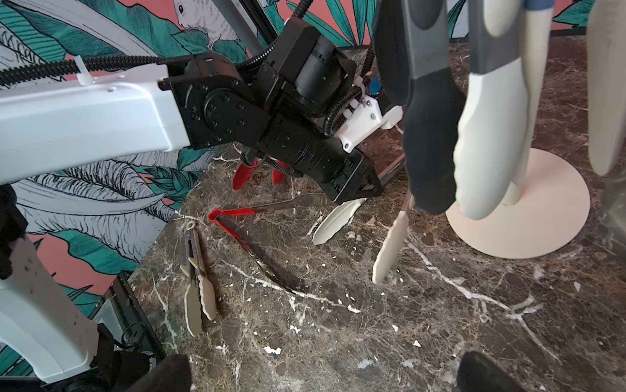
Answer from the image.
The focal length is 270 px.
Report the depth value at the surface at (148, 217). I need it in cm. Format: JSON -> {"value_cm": 72}
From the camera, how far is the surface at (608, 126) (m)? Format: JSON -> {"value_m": 0.13}
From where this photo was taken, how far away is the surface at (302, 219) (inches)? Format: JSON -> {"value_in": 19}
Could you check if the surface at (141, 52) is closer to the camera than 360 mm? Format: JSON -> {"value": false}
